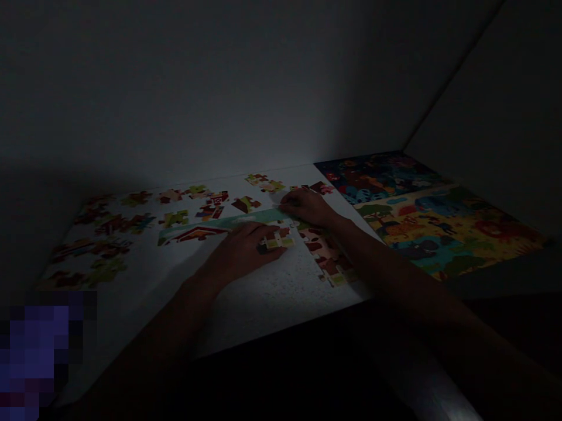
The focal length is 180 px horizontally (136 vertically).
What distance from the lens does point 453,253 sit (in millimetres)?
310

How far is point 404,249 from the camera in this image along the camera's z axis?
32.2 centimetres

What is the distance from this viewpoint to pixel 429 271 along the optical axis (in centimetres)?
28.8

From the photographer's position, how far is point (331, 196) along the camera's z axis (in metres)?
0.44

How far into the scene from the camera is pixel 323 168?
53.0cm

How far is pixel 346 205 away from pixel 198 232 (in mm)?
325

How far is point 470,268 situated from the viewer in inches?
11.27

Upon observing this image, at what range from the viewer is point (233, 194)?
1.508ft

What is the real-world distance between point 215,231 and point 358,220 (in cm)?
29.5

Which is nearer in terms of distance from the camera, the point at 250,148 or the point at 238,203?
the point at 238,203

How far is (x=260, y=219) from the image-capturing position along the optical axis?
39.1 centimetres

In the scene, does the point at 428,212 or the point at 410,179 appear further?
the point at 410,179

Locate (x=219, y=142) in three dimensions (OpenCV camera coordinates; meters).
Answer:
(-0.166, -0.246, 0.511)

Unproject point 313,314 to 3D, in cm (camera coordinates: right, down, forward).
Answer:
(4.7, 19.5, 25.4)

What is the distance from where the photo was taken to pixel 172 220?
0.41m

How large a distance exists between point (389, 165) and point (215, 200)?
0.51 m

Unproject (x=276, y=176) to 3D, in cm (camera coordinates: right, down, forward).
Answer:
(-1.2, -12.5, 50.9)

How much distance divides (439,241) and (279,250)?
0.31m

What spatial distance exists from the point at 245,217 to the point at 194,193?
171mm

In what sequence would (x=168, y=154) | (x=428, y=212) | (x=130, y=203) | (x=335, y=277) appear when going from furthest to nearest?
(x=168, y=154) > (x=130, y=203) > (x=428, y=212) > (x=335, y=277)

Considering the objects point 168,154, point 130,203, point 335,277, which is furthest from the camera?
point 168,154

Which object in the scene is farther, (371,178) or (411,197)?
(371,178)

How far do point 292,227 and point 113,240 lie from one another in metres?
0.35
